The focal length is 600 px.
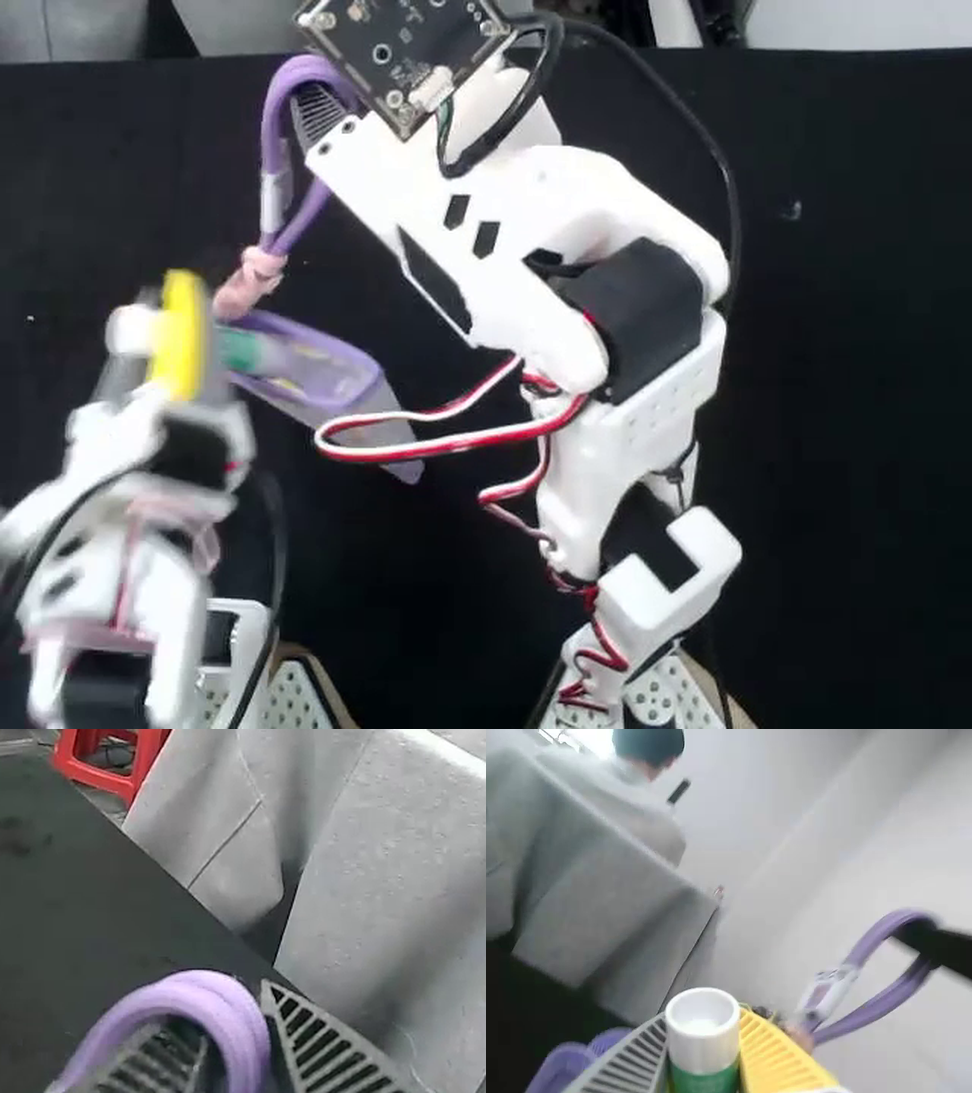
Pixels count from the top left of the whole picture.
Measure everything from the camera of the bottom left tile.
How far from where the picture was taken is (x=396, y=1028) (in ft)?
2.113

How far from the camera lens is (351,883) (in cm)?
61.0

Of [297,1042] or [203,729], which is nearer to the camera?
[297,1042]

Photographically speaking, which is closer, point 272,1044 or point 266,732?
point 272,1044

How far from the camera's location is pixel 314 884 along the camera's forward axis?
2.096ft

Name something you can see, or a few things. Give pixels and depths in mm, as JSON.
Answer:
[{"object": "purple strap", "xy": [209, 1009], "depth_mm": 112}]

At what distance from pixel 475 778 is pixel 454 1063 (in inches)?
11.20

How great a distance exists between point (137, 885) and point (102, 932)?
0.077 m

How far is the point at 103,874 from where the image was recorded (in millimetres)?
629

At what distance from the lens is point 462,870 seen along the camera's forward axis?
0.551 metres

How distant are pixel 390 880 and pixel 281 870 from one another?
0.150 metres

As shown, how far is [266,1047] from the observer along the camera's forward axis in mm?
118

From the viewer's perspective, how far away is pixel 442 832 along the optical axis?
0.546 metres

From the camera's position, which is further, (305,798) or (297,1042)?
(305,798)

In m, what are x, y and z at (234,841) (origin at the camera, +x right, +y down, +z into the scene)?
(-0.009, -0.082, 0.696)

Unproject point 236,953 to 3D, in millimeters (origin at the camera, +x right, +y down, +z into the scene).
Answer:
(-6, 42, 591)

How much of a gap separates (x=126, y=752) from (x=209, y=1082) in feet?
6.584

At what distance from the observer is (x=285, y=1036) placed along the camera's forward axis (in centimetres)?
11.3
